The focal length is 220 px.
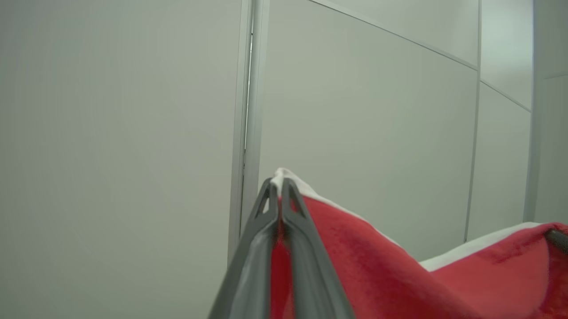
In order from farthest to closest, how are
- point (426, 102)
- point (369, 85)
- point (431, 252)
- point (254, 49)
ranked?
point (431, 252) > point (426, 102) > point (369, 85) > point (254, 49)

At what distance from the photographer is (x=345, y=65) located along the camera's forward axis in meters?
0.66

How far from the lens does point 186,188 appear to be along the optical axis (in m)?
0.50

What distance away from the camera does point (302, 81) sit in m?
0.61

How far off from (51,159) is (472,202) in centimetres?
140.0

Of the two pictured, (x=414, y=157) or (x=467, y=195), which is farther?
(x=467, y=195)

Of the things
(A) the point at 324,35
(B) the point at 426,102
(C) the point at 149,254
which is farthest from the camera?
(B) the point at 426,102

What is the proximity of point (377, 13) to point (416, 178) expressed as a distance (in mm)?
608

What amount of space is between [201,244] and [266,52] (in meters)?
0.51

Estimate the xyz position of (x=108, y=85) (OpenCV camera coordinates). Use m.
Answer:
(-0.348, -0.167, 0.418)

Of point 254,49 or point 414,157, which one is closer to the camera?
point 254,49

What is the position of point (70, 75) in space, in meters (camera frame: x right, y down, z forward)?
(-0.402, -0.177, 0.389)

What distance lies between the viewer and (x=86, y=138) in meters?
0.41

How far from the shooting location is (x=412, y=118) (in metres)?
0.80

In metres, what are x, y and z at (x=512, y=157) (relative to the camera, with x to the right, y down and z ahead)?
(1.191, -0.059, 1.075)

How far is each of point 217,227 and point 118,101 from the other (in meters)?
0.35

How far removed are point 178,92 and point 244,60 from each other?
0.18 m

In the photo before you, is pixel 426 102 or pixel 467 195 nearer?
pixel 426 102

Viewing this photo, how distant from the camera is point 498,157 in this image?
101.2 centimetres

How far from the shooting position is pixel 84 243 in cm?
41.2

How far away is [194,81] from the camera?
1.615ft

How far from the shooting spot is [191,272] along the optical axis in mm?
513

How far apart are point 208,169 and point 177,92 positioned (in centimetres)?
18.5
